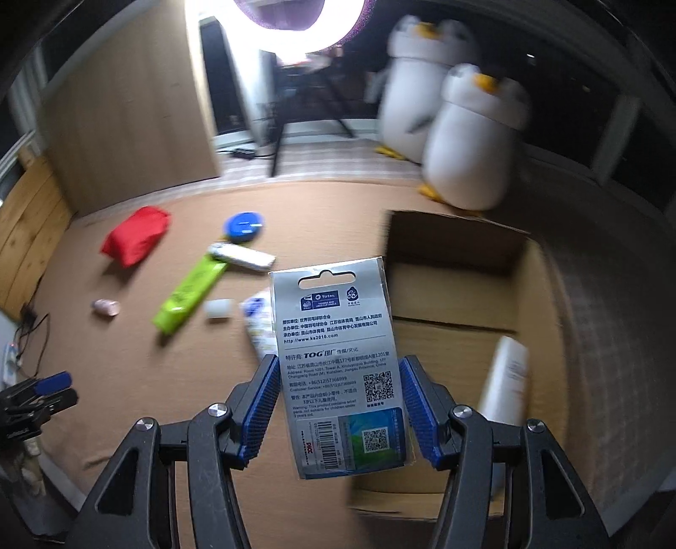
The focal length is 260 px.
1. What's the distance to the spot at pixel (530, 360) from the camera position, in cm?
19.7 cm or so.
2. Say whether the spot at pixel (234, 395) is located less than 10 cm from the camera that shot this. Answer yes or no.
yes
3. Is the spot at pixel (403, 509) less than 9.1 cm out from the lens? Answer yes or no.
no
